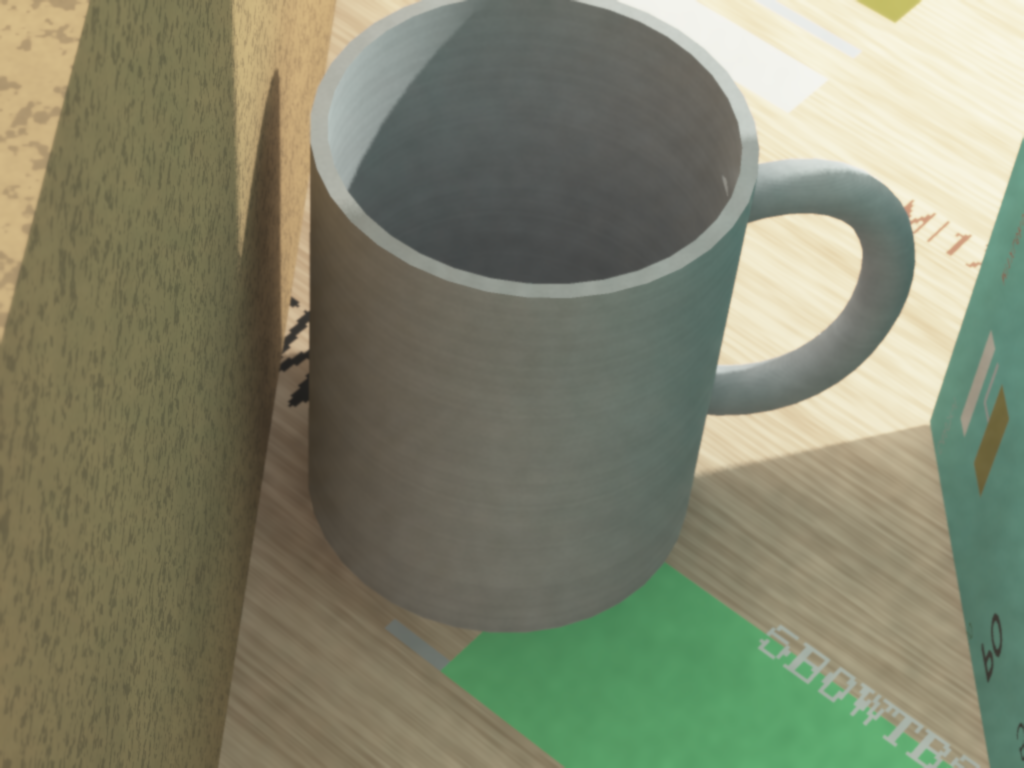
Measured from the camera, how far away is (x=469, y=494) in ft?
1.34

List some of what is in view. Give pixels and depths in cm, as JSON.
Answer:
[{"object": "mug", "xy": [544, 391], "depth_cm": 38.7}]

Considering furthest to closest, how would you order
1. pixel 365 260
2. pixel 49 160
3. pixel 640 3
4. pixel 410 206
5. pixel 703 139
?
pixel 640 3 → pixel 410 206 → pixel 703 139 → pixel 365 260 → pixel 49 160

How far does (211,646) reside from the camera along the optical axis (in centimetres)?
38.7

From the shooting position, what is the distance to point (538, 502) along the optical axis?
1.346 feet

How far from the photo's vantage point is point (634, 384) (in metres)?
0.39

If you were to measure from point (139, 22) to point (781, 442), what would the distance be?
250 millimetres

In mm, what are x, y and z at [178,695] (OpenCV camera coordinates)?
(-50, 46, 344)

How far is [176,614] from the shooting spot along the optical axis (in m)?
0.33

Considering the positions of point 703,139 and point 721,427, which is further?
point 721,427

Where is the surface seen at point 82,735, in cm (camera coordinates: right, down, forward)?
(-4.7, 3.8, 25.3)

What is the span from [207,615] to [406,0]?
22.4 centimetres

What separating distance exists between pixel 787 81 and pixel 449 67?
0.15m

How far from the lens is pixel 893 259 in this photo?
424 millimetres

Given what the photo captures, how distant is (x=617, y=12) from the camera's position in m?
0.41

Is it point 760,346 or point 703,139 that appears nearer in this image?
point 703,139

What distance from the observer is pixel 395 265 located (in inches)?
14.73

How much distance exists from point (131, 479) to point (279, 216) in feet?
0.59
